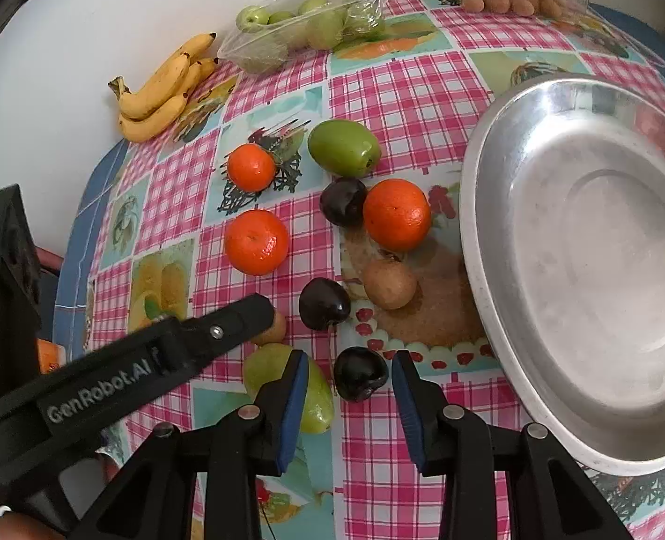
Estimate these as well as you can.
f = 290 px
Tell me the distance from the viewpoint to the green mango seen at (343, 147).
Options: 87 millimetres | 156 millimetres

156 millimetres

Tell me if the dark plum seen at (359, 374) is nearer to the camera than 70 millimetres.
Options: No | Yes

No

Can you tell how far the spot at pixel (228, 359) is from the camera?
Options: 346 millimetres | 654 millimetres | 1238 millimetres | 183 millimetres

183 millimetres

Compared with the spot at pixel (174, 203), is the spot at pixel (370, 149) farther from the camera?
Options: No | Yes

No

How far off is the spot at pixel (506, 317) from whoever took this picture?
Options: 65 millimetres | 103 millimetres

103 millimetres

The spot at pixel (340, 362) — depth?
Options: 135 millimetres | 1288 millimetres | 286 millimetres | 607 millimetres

135 millimetres

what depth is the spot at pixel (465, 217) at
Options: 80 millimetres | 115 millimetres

115 millimetres

